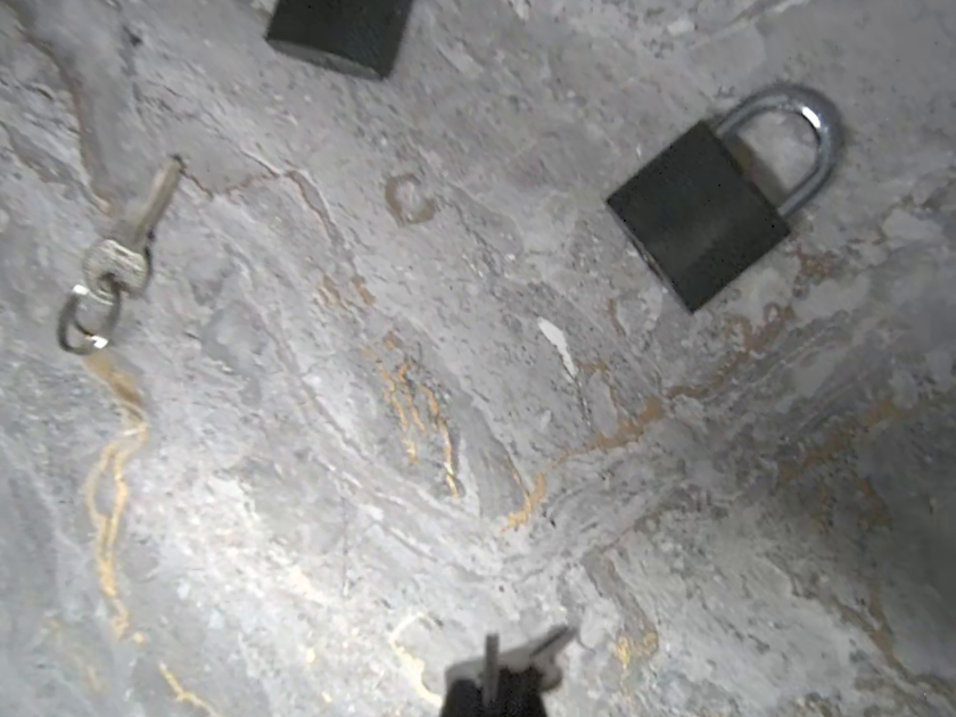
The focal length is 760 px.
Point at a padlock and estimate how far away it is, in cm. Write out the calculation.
Pixel: (692, 207)
Opposite edges: (647, 258), (831, 105)
Apparent size = sqrt((831 - 647)^2 + (258 - 105)^2) = 239 px
True size: about 5.3 cm
Depth = focal length * true size / apparent size = 760 * 5.3 / 239 = 16.9 cm
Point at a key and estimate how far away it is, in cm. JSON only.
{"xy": [115, 260], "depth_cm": 20.2}
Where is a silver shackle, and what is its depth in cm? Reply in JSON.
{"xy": [806, 102], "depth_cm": 17.4}
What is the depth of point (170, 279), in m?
0.203
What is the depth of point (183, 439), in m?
0.198
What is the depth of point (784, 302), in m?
0.178
